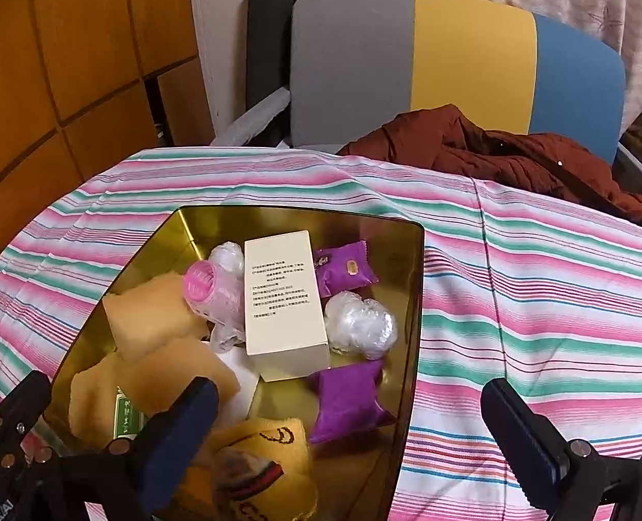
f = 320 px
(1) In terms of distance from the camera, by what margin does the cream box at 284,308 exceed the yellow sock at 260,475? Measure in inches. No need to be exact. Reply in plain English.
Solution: 3 inches.
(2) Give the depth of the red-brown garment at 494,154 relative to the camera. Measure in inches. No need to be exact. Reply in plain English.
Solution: About 21 inches from the camera.
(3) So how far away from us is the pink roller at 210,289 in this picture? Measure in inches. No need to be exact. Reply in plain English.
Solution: I'd say 8 inches.
